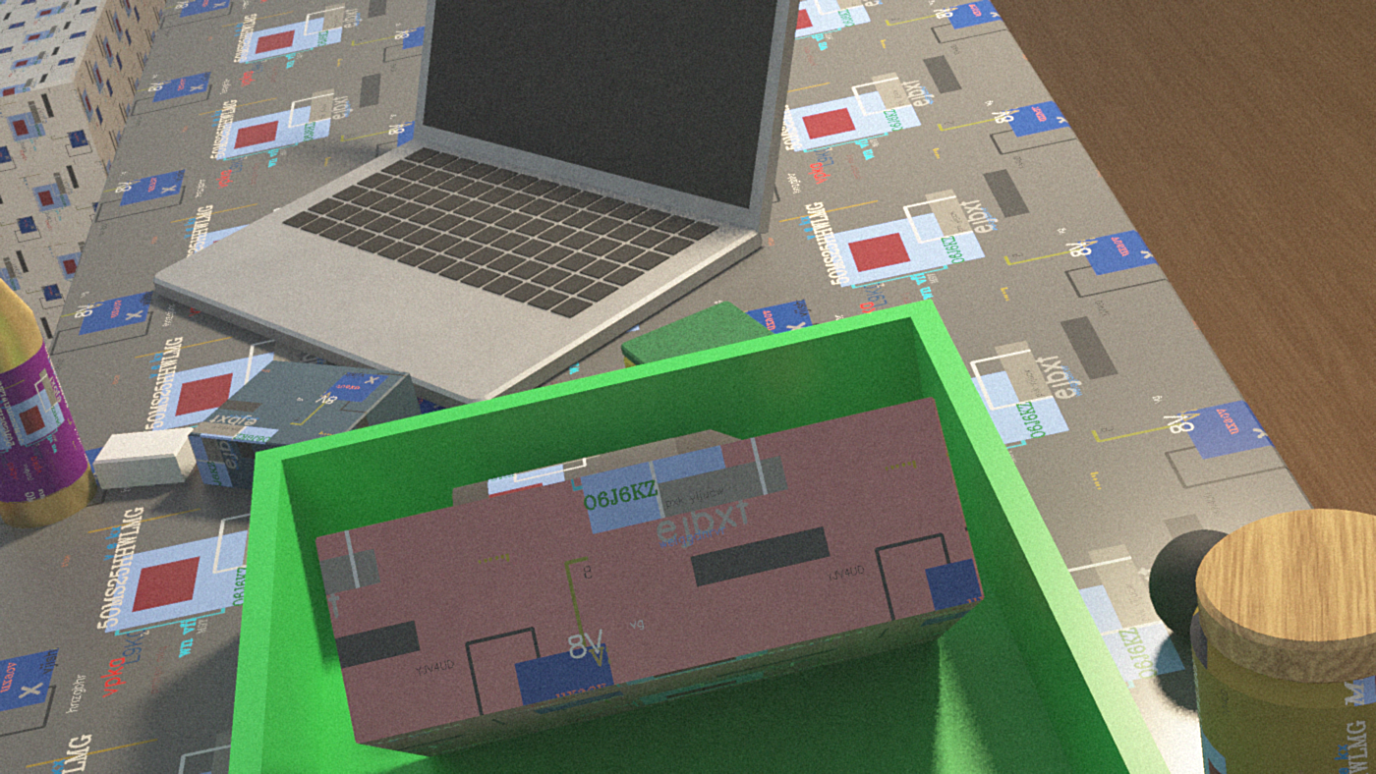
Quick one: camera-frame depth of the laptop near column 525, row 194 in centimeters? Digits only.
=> 132.0
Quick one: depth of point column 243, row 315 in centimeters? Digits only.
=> 125.5
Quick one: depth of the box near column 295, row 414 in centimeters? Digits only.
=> 110.1
